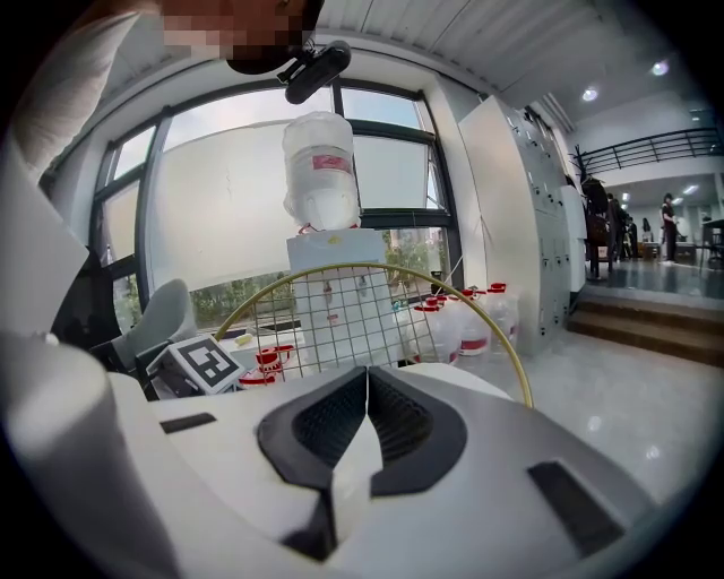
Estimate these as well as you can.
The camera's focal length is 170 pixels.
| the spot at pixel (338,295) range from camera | 511mm |
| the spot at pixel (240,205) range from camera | 997mm |
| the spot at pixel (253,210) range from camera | 1030mm |
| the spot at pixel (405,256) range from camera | 1533mm |
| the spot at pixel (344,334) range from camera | 525mm |
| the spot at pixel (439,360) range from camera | 807mm |
